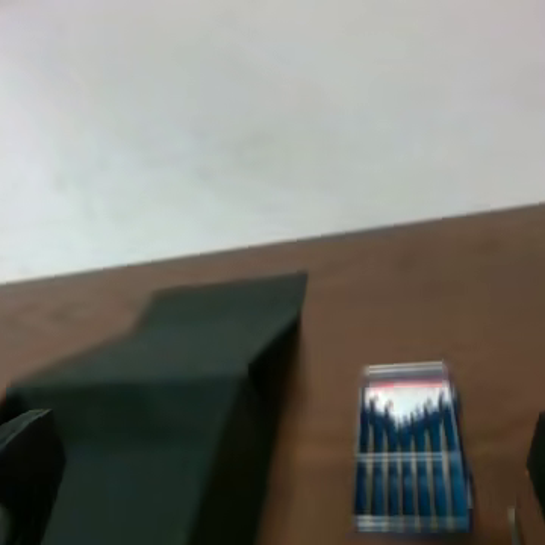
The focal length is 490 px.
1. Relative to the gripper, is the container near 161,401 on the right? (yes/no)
no
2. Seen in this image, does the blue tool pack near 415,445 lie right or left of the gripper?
right
